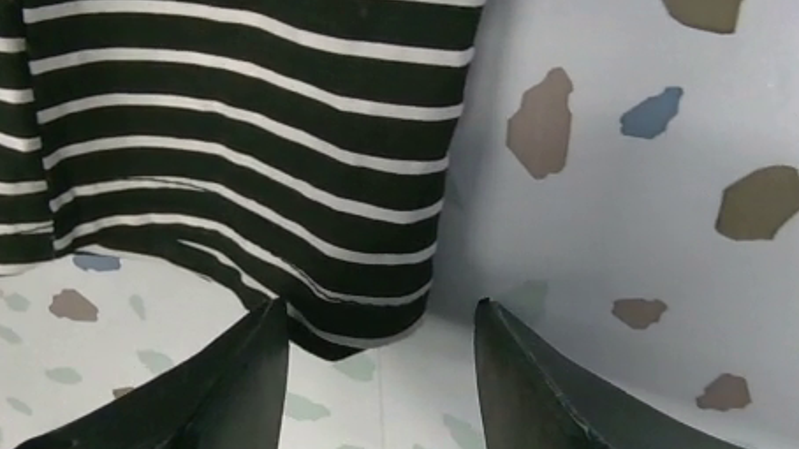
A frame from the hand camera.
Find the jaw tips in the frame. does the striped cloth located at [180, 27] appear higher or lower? The striped cloth located at [180, 27] is higher in the frame.
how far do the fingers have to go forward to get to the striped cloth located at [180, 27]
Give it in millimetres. Approx. 33mm.
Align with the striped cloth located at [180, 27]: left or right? Left, as far as I can tell.
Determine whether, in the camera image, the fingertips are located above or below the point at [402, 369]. The fingertips appear above the point at [402, 369] in the camera image.
